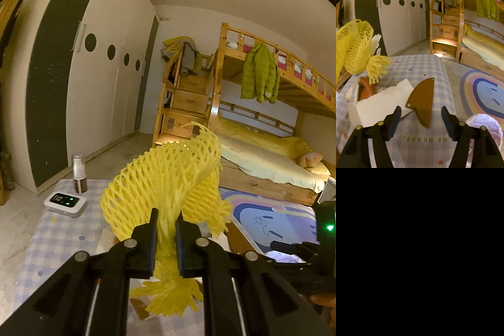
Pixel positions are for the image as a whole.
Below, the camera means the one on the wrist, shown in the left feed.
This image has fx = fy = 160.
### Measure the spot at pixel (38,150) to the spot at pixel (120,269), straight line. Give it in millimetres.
It comes to 1099 millimetres.

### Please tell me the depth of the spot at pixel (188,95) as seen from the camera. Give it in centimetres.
About 180.9 centimetres.

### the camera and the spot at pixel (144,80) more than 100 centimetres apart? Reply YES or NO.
YES

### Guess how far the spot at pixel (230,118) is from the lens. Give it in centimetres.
Depth: 245.8 centimetres.

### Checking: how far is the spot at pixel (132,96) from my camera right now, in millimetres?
Somewhere near 2092 millimetres.

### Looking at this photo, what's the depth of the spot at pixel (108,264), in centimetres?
The spot at pixel (108,264) sits about 5.9 centimetres away.

